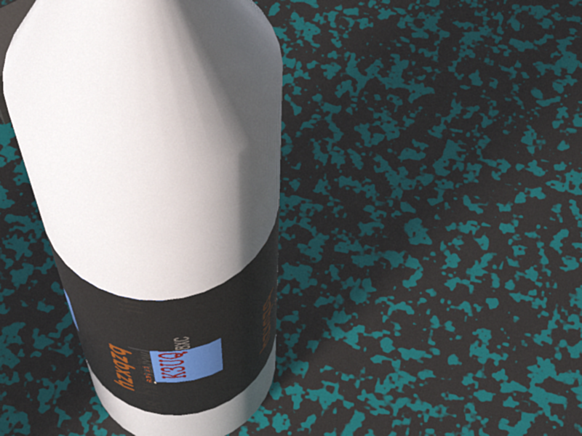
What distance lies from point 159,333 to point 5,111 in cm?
23.3

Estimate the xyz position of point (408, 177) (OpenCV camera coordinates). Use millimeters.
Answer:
(61, -21, 649)

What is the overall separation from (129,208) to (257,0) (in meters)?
0.344

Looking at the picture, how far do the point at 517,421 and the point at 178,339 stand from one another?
0.634 feet

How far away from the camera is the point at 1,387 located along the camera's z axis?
587mm

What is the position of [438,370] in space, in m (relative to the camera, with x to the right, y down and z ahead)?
(0.070, 0.073, 0.596)

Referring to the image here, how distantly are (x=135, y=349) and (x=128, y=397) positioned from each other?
59 mm

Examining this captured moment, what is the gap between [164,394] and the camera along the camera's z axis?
0.519 metres

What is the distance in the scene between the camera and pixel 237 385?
1.757ft

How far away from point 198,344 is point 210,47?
0.154m

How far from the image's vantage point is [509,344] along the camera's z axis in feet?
1.981

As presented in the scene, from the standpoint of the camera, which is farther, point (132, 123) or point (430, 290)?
point (430, 290)

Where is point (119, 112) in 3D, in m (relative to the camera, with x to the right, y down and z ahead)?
(-0.049, -0.030, 0.359)

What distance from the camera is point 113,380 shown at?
20.68 inches

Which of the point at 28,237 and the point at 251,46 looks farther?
the point at 28,237

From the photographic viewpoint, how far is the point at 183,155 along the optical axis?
37.0 cm

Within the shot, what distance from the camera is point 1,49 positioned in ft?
2.084

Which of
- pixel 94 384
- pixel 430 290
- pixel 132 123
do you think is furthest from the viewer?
pixel 430 290

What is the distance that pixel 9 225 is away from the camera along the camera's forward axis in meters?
0.630

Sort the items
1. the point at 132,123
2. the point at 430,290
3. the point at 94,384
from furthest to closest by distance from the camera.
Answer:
the point at 430,290 → the point at 94,384 → the point at 132,123

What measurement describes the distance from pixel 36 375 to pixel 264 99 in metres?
0.261

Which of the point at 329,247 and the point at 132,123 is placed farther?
the point at 329,247

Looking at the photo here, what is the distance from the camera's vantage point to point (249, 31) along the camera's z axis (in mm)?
378
